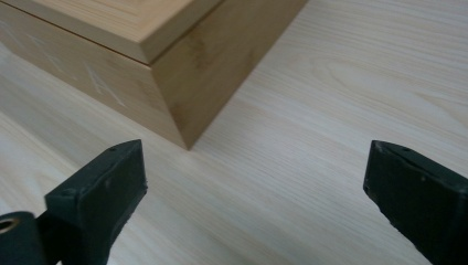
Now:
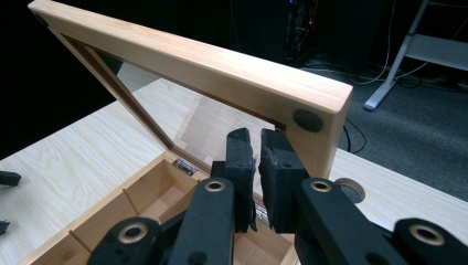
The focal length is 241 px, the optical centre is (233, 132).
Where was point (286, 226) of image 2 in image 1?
on the gripper
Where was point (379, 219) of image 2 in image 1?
out of view
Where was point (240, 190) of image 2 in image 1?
on the gripper
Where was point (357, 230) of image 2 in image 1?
on the gripper
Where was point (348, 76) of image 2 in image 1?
out of view
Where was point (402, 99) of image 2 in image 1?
out of view
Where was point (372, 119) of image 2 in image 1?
out of view
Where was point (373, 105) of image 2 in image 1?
out of view
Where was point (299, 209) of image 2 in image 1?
on the gripper
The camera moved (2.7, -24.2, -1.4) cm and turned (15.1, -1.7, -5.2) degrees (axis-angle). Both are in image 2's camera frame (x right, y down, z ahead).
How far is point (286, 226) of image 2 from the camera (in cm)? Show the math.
Match in image 1: it moves with the camera, so can't triangulate
Depth: about 7.8 cm
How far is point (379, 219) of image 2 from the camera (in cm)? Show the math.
Match in image 1: out of view, so can't triangulate
Depth: about 34.6 cm
